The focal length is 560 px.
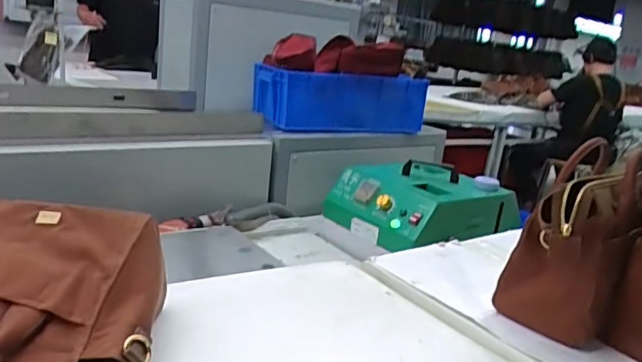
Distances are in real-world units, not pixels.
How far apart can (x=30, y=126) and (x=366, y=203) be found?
0.715 m

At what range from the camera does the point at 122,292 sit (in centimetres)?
54.0

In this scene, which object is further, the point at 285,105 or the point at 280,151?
the point at 285,105

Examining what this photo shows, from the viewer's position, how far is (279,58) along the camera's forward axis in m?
1.658

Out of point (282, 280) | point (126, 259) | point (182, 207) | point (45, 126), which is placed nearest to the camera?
point (126, 259)

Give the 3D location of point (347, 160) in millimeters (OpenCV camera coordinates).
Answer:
(75, -57, 1572)

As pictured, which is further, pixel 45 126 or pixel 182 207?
pixel 182 207

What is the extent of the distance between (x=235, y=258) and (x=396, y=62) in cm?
96.4

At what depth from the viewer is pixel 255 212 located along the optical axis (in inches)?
50.88

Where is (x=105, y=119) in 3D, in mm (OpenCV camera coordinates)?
(-466, -132, 1208)

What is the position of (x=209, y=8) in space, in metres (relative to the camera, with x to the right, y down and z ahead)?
(-0.367, -0.570, 1.844)

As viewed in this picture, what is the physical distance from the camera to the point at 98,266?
55.7cm

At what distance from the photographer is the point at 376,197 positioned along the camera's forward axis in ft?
4.146

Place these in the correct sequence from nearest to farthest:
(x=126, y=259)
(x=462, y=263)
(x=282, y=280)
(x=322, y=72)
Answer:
(x=126, y=259) < (x=282, y=280) < (x=462, y=263) < (x=322, y=72)

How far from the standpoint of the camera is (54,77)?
1977mm

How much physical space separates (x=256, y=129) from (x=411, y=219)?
1.591ft

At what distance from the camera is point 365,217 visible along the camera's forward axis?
126.8cm

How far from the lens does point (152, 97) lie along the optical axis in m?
1.589

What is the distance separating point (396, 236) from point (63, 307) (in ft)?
2.558

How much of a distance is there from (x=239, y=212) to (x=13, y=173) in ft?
1.483

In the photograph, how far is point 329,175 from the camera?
152.0 cm

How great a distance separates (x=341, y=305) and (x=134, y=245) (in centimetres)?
28.6

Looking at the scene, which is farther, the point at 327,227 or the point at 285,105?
the point at 285,105
